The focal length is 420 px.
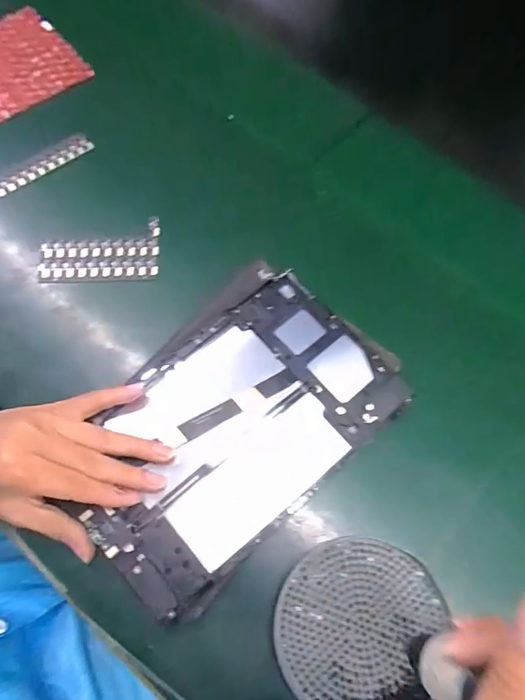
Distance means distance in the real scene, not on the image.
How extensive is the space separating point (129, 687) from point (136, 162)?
0.569 m

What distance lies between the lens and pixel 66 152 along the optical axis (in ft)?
1.408

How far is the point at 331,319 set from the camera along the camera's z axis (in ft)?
1.108

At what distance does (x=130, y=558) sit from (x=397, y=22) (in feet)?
3.167

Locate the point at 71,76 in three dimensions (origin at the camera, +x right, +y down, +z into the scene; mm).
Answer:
(-182, -254, 471)

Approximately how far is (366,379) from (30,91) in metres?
0.422

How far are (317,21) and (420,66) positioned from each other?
0.234 metres

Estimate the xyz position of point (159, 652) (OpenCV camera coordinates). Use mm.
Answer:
(-68, 201, 248)

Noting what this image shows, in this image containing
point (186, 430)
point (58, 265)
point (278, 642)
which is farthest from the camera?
point (58, 265)

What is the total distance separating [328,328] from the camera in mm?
336

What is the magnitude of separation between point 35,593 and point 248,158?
1.657 feet

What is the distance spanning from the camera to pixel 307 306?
0.344 metres

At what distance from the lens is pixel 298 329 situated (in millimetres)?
337

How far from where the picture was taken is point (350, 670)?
0.775 ft

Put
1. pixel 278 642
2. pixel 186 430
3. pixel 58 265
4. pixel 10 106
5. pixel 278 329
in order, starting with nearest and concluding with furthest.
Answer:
pixel 278 642 → pixel 186 430 → pixel 278 329 → pixel 58 265 → pixel 10 106

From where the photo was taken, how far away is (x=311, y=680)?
0.234 metres

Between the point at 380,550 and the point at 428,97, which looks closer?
the point at 380,550

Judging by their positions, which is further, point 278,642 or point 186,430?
point 186,430

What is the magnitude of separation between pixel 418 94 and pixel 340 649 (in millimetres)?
1025

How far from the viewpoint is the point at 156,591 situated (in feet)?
0.826

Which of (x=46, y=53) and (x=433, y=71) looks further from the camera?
(x=433, y=71)

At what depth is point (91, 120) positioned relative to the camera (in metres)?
0.495

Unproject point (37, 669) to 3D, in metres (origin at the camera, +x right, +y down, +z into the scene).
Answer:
(-0.183, 0.262, 0.308)
